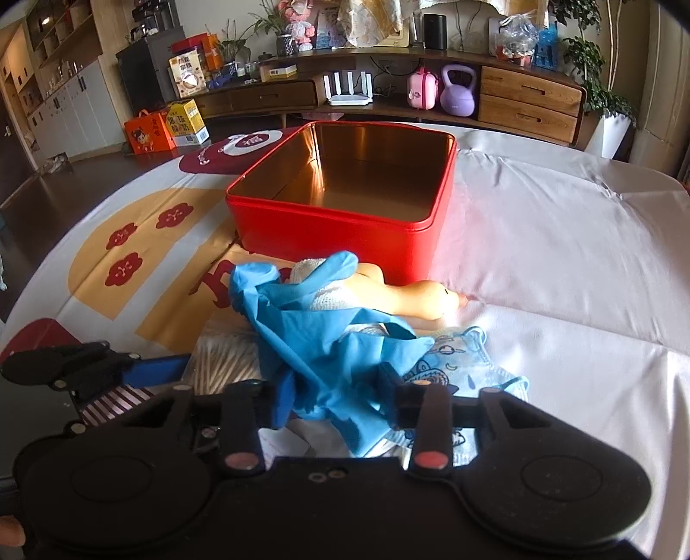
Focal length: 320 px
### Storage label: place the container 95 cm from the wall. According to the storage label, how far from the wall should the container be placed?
95 cm

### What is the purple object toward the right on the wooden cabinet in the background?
It is a purple kettlebell.

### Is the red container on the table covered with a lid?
No, the red container is open at the top.

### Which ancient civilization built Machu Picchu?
The Inca

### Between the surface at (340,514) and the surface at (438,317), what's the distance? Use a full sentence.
The surface at (340,514) and the surface at (438,317) sit about 18 centimeters from each other.

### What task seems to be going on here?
The gripper seems to be picking up items from the table, likely to put them in the container.

